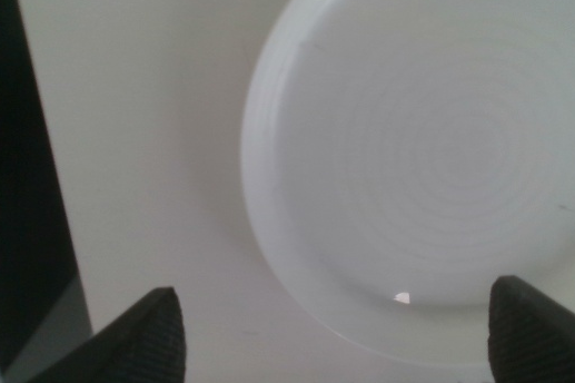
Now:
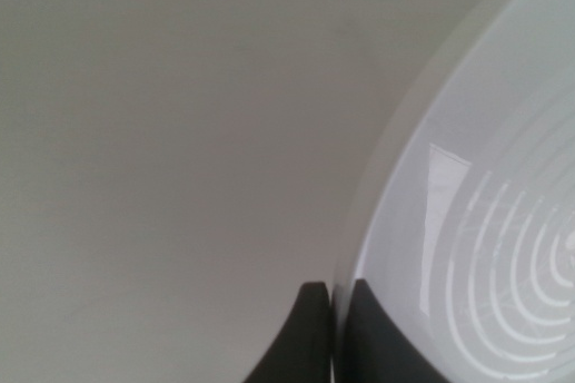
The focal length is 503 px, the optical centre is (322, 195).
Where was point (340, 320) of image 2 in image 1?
on the gripper
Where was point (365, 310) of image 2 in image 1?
on the gripper
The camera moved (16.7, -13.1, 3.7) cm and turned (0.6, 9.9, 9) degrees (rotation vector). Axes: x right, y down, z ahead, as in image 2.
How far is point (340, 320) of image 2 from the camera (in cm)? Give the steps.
In image 1: it moves with the camera, so can't triangulate
Estimated depth ≈ 10.3 cm
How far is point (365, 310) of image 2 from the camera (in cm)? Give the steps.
In image 1: it moves with the camera, so can't triangulate
Estimated depth ≈ 10.0 cm
